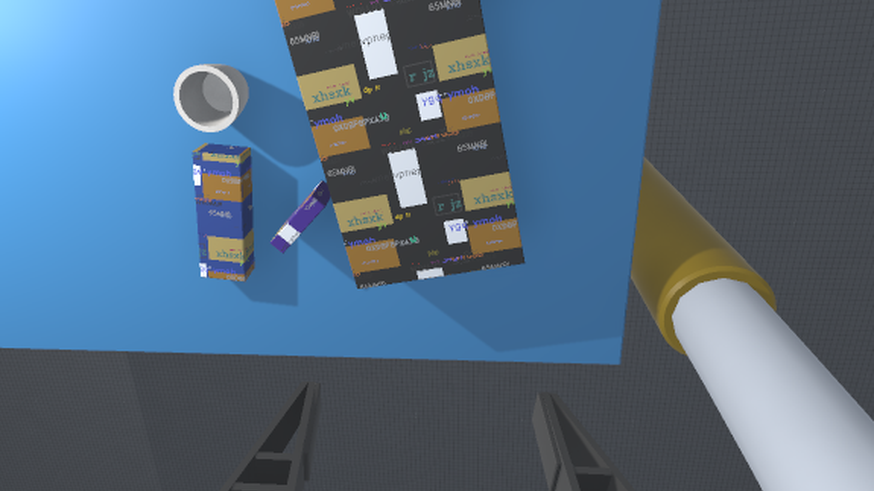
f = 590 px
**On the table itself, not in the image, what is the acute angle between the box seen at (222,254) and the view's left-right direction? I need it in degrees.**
85°

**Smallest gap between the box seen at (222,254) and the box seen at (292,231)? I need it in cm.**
2.6 centimeters

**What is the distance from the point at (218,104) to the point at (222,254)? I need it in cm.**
12.7 centimeters

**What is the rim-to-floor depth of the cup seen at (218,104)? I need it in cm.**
3.4 centimeters

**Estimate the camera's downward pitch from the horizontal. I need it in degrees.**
64°

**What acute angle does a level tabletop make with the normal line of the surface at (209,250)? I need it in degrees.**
90°

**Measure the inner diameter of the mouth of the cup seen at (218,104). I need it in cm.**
4.2 centimeters

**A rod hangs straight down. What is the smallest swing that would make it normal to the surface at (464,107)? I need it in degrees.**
0°

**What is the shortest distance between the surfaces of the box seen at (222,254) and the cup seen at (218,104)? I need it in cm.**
2.2 centimeters

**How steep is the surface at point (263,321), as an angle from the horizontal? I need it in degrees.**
0°

